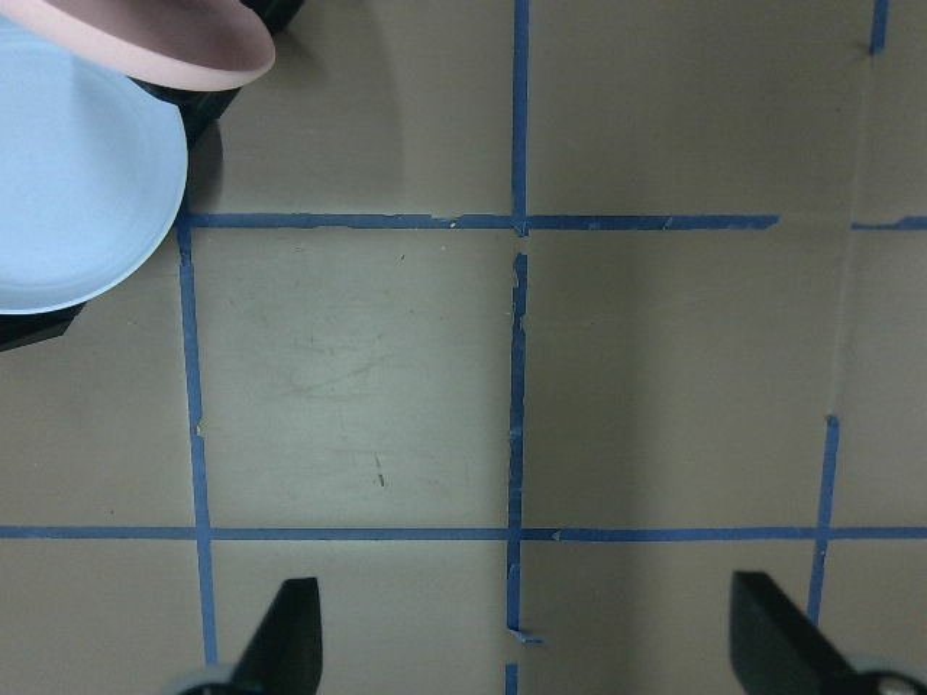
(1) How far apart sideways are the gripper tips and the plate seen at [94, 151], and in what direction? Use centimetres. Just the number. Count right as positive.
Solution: -27
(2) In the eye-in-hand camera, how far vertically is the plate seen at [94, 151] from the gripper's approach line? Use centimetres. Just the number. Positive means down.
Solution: -16
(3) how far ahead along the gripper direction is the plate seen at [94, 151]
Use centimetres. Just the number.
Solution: 31
